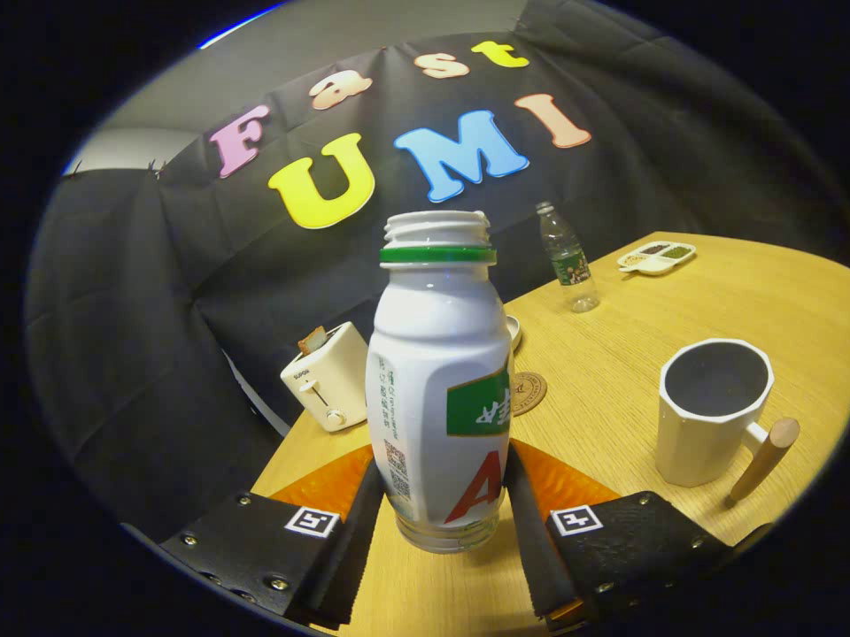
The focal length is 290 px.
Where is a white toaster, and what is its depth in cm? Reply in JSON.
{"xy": [325, 385], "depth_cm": 42.9}
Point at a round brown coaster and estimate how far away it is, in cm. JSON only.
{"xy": [528, 394], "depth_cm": 34.3}
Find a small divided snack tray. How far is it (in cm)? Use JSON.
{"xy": [657, 257], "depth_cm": 53.3}
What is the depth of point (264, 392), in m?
0.812
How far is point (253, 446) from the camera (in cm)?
63.5
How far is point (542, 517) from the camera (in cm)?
6.8
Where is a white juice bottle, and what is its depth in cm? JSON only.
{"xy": [438, 380], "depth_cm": 8.2}
